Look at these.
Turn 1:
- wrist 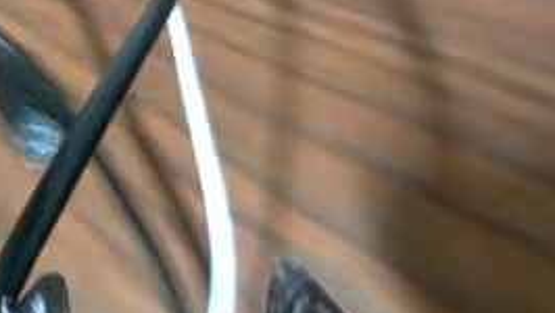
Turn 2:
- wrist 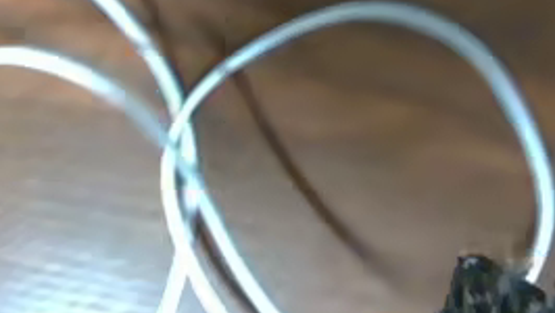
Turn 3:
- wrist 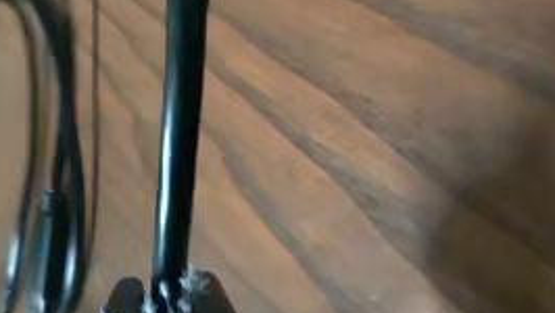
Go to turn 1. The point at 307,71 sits 16cm from the camera.
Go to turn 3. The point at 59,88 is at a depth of 22cm.
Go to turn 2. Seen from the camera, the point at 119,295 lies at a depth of 19cm.
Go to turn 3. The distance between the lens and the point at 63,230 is 21cm.
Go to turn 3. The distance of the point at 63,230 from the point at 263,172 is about 10cm.
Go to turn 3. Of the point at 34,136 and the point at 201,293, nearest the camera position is the point at 201,293.
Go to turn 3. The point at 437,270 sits 11cm from the camera.
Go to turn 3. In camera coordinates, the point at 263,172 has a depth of 14cm.
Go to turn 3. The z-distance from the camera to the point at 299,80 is 13cm.
